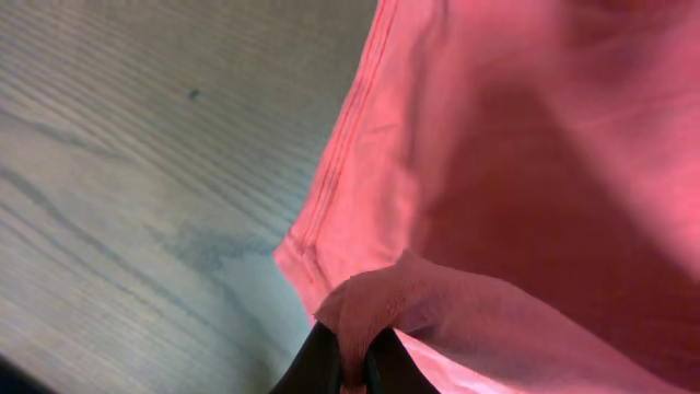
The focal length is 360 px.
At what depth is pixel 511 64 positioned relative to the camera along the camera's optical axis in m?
0.17

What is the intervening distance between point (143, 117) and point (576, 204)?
0.805 ft

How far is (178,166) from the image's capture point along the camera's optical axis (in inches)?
8.45

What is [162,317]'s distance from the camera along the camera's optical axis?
234 millimetres

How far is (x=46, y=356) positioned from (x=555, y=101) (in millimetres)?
378

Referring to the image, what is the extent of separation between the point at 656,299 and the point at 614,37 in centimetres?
12.2

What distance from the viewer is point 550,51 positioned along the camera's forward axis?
0.533 ft

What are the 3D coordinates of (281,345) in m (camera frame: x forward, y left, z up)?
(0.216, 0.043, -0.090)

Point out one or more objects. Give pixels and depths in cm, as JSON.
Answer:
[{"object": "cloth", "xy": [459, 197], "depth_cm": 18.2}]

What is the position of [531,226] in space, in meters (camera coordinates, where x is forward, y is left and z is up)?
(0.176, -0.089, -0.014)

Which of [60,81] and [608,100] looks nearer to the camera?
[608,100]

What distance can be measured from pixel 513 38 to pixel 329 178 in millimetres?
113

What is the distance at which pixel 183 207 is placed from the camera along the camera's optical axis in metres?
0.22

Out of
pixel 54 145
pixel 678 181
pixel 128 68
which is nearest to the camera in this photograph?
pixel 678 181

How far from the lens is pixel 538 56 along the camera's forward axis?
164 millimetres

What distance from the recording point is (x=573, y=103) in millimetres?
164

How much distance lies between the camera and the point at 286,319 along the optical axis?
21.3 cm

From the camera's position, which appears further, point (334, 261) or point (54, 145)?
point (54, 145)
